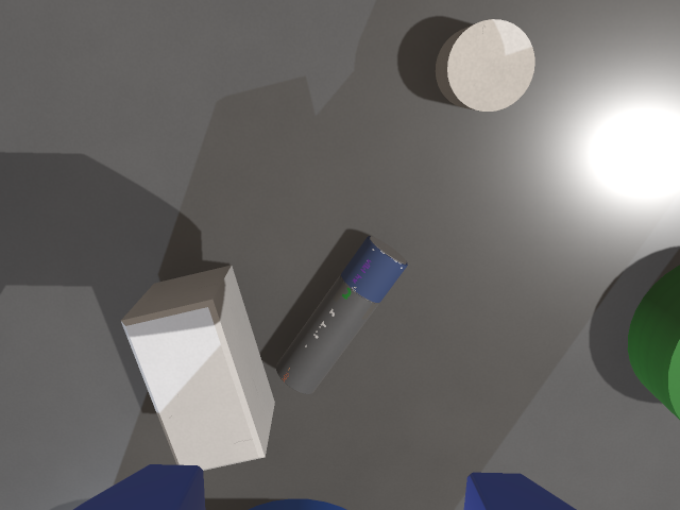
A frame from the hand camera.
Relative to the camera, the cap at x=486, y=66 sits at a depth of 14 centimeters.
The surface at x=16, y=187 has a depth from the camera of 16 centimeters.
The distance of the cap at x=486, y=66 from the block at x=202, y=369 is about 11 centimeters.
